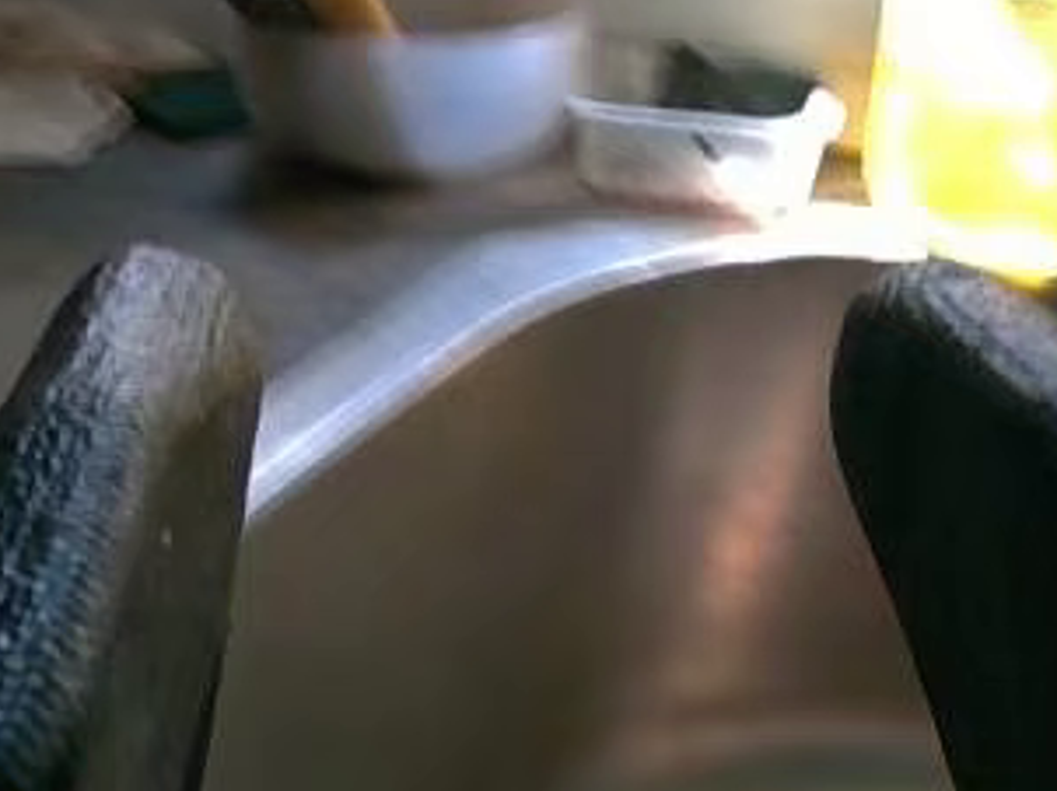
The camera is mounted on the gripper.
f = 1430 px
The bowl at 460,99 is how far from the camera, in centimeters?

48.9 cm

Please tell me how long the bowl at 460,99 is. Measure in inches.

4.7 in

